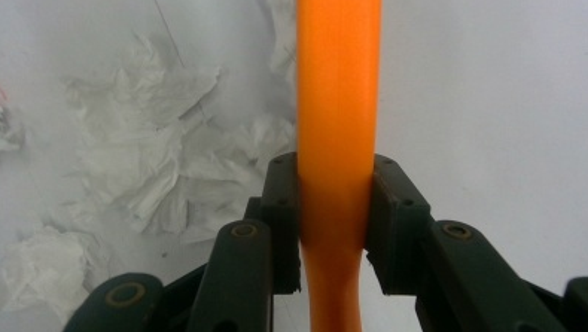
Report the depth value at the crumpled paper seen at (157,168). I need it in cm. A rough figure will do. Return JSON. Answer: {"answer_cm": 16}
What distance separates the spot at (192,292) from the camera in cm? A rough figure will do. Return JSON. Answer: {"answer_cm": 7}
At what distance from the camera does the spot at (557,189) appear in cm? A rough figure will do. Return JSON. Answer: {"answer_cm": 17}
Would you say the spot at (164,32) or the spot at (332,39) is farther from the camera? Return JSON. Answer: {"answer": "spot at (164,32)"}
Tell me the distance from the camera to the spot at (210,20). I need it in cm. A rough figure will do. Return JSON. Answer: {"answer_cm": 16}
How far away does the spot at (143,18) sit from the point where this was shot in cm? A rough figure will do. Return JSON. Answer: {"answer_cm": 16}
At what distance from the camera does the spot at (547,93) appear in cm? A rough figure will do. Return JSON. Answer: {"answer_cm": 17}
